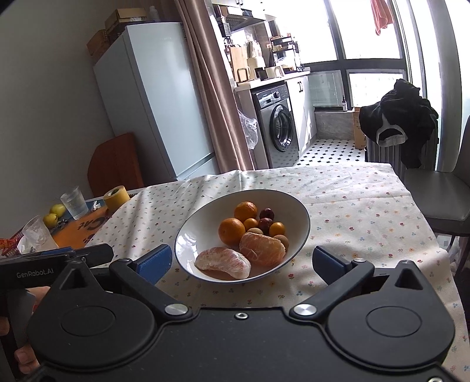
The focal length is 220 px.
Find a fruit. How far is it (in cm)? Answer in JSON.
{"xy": [245, 210], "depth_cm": 36.2}
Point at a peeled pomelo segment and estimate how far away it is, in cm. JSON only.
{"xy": [227, 260], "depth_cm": 28.1}
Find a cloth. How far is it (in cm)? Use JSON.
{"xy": [363, 212], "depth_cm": 32.4}
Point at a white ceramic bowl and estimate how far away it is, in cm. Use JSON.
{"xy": [198, 235], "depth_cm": 36.1}
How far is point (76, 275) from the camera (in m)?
0.068
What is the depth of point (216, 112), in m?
1.234
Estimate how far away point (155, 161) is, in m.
1.130
